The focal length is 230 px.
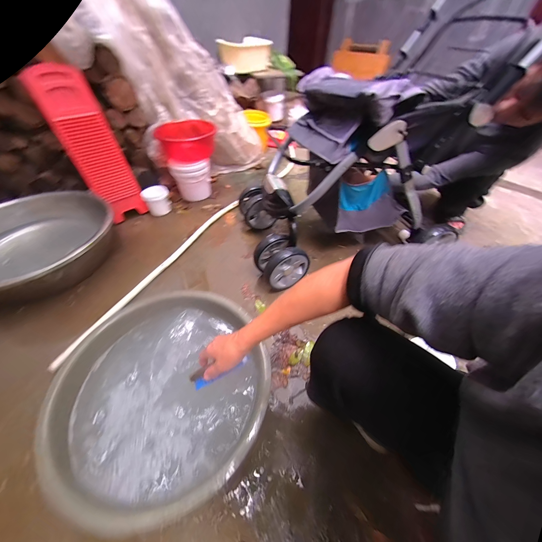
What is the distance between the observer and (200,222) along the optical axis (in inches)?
53.62

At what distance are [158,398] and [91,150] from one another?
44.98 inches

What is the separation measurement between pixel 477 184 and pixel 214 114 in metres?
1.392

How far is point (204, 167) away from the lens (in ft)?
4.355

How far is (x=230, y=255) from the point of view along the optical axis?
44.98 inches

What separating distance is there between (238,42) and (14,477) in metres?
2.360

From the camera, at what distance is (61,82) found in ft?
2.987

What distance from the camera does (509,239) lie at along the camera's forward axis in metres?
1.135

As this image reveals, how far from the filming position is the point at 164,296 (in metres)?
0.736

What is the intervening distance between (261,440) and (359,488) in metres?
0.257

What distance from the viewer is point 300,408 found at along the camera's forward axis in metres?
0.668

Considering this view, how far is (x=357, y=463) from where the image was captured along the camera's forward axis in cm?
59.1

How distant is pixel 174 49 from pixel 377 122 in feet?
4.231

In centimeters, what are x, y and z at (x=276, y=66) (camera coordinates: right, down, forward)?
(4.5, -157.7, 177.3)

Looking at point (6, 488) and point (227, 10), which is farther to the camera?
point (227, 10)

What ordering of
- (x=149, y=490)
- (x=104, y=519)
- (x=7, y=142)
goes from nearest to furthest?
(x=104, y=519) → (x=149, y=490) → (x=7, y=142)

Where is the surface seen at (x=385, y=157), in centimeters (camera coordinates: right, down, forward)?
(38.1, -37.5, 76.3)

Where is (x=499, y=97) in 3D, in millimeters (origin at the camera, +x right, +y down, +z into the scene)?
(635, -481, 639)

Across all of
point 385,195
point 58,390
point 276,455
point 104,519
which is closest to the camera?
point 104,519

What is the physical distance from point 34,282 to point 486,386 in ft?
3.923

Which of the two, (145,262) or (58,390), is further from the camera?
(145,262)

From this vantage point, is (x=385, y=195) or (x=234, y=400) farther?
(x=385, y=195)

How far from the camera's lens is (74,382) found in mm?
547
